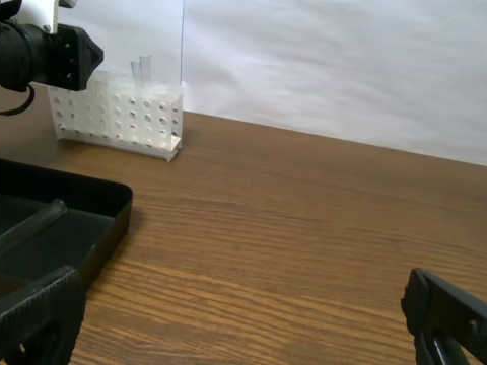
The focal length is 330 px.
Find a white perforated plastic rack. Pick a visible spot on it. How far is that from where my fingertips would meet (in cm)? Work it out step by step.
Where the fingertips would meet: pixel (243, 287), depth ≈ 9.9 cm
White perforated plastic rack: pixel (121, 116), depth ≈ 46.6 cm
Ahead = object depth − fingertip depth = 46.6 − 9.9 = 36.7 cm
Right of the fingertips ≈ -17.1 cm
Down from the fingertips ≈ -12.9 cm
Distance = √(ahead² + right² + down²) = √(36.7² + (-17.1)² + (-12.9)²) = 42.5 cm
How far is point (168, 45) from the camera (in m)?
0.577
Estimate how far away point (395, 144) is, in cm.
62.1
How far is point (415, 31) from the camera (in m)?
0.519
